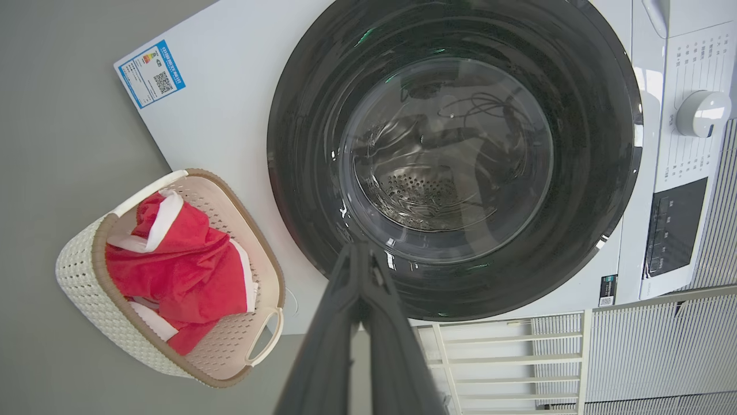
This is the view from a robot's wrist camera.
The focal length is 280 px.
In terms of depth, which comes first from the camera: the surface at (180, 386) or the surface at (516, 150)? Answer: The surface at (516, 150).
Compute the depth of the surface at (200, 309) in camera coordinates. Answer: About 39.7 cm.
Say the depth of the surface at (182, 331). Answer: About 38.8 cm.
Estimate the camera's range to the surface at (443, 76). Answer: About 33.6 cm.
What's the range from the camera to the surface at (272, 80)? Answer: About 35.5 cm.
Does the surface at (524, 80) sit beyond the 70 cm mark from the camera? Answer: No.
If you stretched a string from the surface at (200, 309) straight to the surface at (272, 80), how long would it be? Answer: About 33.5 cm.
